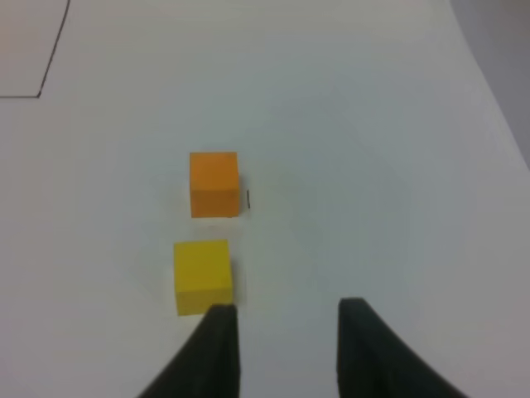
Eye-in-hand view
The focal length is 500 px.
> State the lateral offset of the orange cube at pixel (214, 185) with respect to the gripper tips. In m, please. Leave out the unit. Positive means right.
-0.043
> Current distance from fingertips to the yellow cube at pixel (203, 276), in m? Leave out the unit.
0.233
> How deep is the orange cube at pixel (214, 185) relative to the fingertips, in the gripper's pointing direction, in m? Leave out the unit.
0.271
